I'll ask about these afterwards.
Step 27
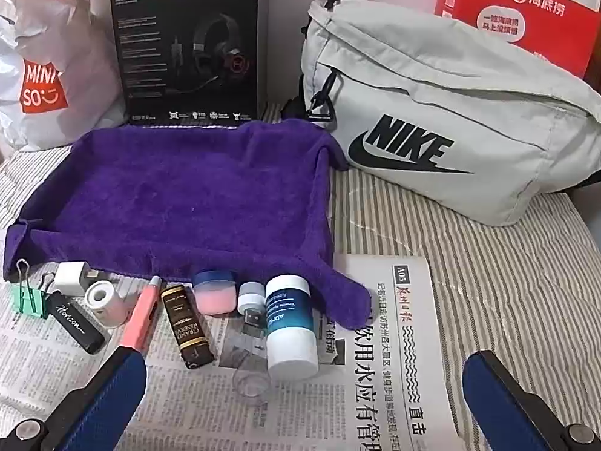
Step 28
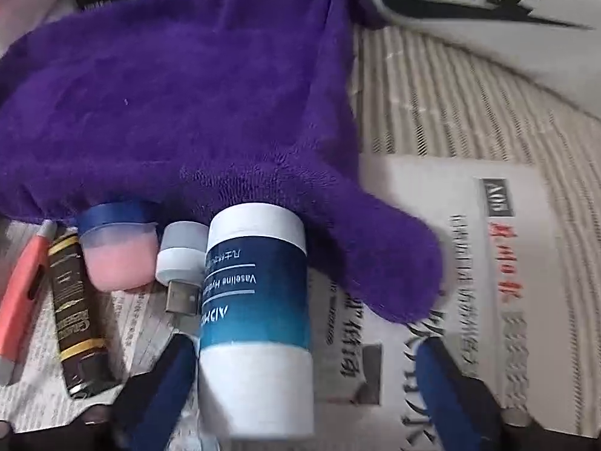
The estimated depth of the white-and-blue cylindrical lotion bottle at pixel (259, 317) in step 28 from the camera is 10 cm.
